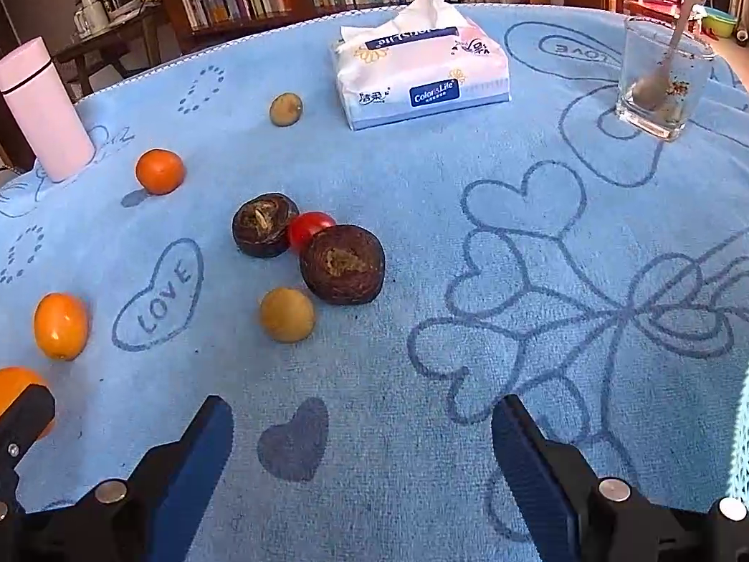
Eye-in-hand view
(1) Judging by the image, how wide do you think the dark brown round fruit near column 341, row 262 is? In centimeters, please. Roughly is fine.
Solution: 4 centimeters wide.
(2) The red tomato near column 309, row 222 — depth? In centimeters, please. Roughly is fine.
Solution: Depth: 22 centimeters.
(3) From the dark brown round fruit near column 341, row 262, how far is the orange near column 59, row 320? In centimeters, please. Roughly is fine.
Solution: Straight line: 17 centimeters.
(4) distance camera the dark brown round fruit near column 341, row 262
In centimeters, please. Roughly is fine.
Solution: Around 20 centimeters.
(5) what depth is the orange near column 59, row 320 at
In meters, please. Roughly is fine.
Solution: 0.21 meters, roughly.
